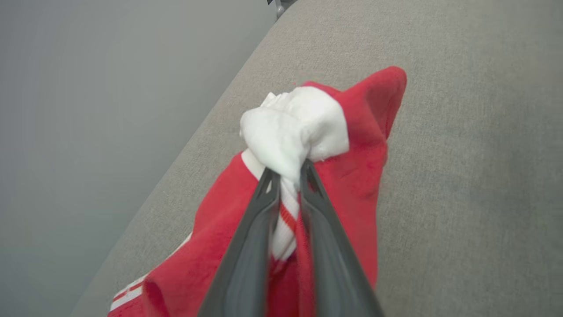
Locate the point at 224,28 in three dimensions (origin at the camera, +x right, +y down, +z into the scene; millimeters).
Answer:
(-139, -307, 529)

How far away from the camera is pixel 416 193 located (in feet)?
0.611

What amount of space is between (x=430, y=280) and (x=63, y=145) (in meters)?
0.513

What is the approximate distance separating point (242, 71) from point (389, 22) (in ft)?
0.827

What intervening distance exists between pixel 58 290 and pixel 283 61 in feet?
1.935

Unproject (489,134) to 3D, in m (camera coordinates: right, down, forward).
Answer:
(0.205, -0.016, 0.202)

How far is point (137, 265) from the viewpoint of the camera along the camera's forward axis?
0.713 feet

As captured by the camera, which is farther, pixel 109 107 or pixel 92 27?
pixel 109 107

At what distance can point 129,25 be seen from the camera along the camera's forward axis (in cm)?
35.9

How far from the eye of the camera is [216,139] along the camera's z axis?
0.289 meters

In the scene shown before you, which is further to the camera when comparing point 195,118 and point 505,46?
point 195,118

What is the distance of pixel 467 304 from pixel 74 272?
0.599 metres

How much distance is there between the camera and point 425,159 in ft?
0.660

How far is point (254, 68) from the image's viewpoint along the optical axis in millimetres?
365

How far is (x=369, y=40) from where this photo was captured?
31.7cm

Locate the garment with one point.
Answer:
(356, 180)

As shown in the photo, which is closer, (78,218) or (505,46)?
(505,46)

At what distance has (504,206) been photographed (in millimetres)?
168
